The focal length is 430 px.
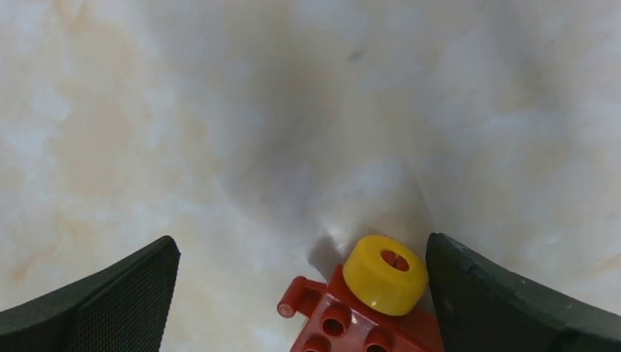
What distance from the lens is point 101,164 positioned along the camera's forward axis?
0.611 ft

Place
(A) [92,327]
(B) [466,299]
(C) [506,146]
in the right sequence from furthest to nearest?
(C) [506,146] > (B) [466,299] > (A) [92,327]

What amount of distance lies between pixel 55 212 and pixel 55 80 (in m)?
0.07

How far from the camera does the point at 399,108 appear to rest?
0.465 feet

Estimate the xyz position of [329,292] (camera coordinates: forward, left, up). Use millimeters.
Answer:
(141, -6, -39)

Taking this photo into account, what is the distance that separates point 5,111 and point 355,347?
18.6cm

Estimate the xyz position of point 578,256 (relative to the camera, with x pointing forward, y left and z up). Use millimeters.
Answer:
(138, -87, -26)

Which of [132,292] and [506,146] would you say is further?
[506,146]

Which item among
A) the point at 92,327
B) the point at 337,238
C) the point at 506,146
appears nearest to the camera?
the point at 92,327

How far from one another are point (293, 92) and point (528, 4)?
0.08 m

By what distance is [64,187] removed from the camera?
0.20 meters

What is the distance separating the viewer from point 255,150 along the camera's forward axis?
16.2 centimetres

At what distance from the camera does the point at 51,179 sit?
19.8cm

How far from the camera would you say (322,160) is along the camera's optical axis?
0.15 metres

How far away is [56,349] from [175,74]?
112mm

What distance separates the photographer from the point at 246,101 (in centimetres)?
15.7

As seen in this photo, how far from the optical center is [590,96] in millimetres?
125

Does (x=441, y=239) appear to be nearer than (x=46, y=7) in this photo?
Yes

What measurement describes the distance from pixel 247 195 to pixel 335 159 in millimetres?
40

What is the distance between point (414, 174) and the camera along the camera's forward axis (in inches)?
5.77

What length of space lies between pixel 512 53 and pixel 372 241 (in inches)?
2.88

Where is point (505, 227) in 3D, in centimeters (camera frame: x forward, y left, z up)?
(14.3, -6.5, -1.7)

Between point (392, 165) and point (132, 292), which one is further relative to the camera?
point (392, 165)
